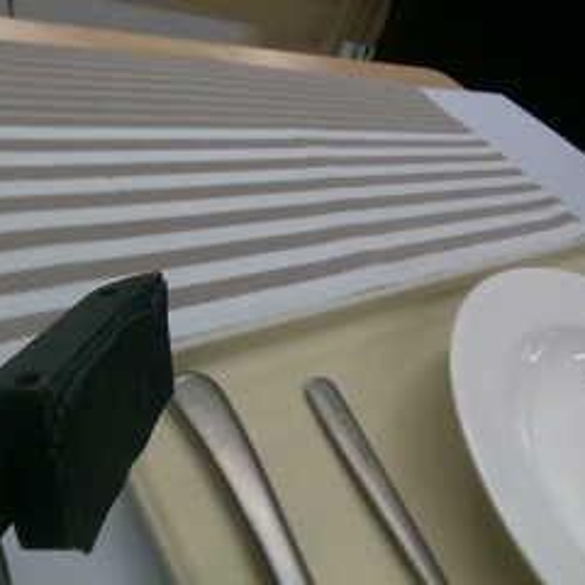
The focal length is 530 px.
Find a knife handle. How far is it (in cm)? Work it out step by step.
Position in the image: (205, 410)
Endpoints: (228, 487), (262, 468)
Size in the image = sqrt((262 - 228)**2 + (487 - 468)**2) = 39 px
True size ~ 1.2 cm
Depth = focal length * true size / size in the image = 530 * 1.2 / 39 = 16.3 cm
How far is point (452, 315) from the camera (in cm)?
27.2
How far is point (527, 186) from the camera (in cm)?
45.8
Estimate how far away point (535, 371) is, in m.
0.237
